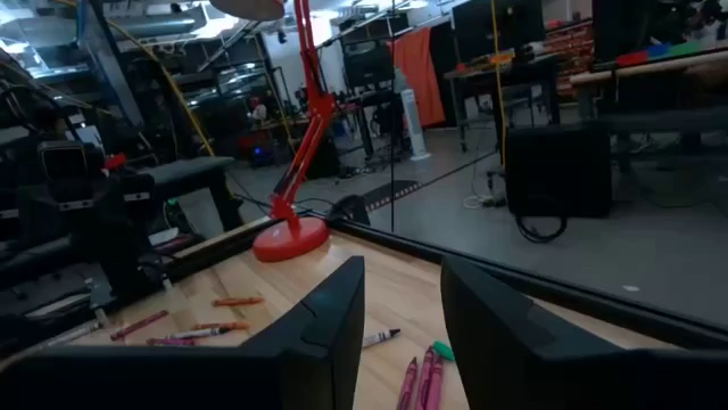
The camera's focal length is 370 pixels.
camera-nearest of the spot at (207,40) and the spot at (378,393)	spot at (378,393)
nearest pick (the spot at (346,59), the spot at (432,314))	spot at (432,314)
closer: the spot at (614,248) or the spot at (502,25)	spot at (614,248)
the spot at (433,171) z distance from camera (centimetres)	402
